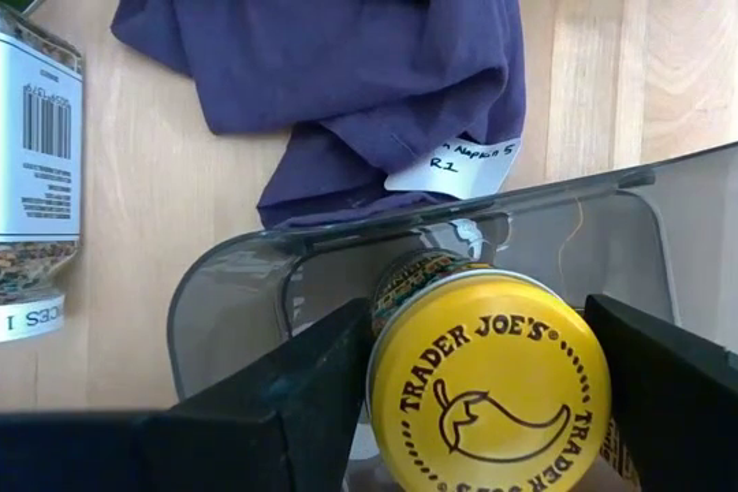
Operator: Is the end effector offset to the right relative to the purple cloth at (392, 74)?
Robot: Yes
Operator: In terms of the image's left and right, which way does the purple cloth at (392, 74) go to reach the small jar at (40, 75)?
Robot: Left
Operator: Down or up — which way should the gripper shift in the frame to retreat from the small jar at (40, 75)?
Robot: Down
